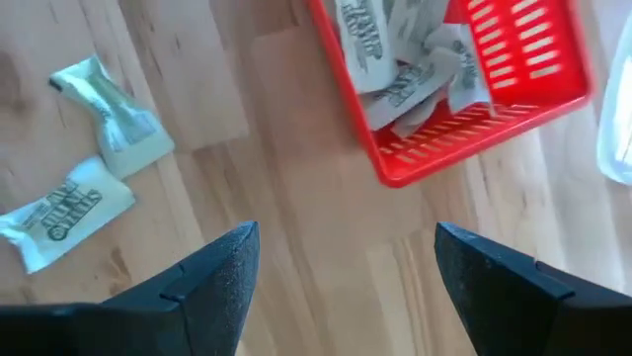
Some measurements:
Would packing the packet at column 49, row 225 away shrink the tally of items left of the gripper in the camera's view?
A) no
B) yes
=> B
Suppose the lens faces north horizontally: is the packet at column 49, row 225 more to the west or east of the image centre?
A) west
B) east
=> A
